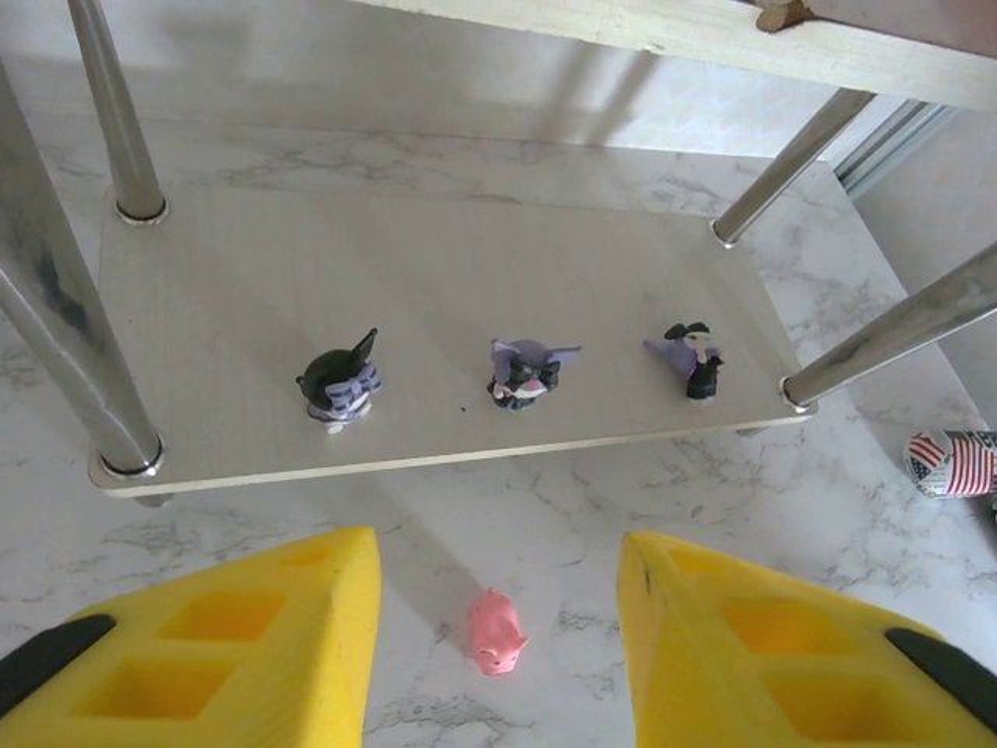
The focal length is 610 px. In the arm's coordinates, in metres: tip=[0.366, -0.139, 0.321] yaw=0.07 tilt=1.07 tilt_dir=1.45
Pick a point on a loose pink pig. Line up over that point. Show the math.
Loose pink pig: at (497, 631)
Where the gripper would land: (323, 675)
Offset right in the image ≈ 0.097 m
Offset up in the image ≈ 0.026 m
Image right, in the arm's axes = (cos(yaw), sin(yaw)) = (cos(0.07), sin(0.07)) = (0.998, 0.070)
Image up, in the arm's axes = (-sin(yaw), cos(yaw)) = (-0.070, 0.998)
Move = offset right × image right + offset up × image up = 0.097 × (0.998, 0.070) + 0.026 × (-0.070, 0.998) = (0.095, 0.033) m
Target = tip + move = (0.366, -0.139) + (0.095, 0.033) = (0.461, -0.106) m
Distance to move = √(0.095² + 0.033²) = 0.101 m
Lined up to begin with (within 0.02 m)? 0.101 ≥ 0.02, so no
